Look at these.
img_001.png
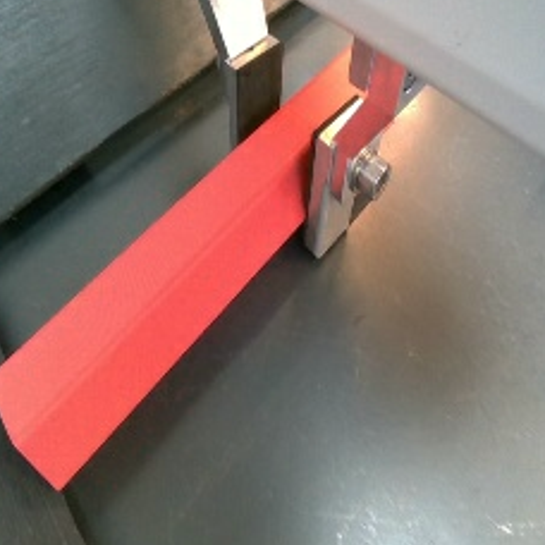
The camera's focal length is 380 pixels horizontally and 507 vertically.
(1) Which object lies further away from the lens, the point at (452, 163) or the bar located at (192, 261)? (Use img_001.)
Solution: the point at (452, 163)
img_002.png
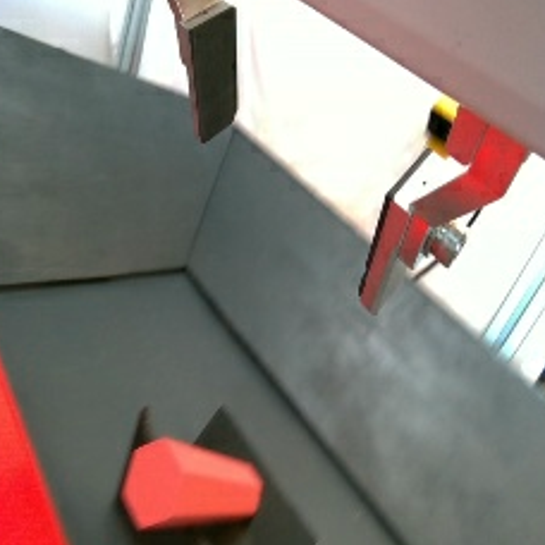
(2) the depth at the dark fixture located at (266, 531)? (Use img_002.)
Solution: about 306 mm
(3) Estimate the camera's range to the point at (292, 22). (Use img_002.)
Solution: about 674 mm
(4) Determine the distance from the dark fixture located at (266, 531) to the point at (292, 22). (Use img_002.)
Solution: about 621 mm
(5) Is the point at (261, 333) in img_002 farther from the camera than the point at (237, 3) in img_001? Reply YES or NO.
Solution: YES
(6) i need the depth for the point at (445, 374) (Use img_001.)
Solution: about 124 mm
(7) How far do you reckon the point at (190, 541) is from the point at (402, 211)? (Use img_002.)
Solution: about 207 mm
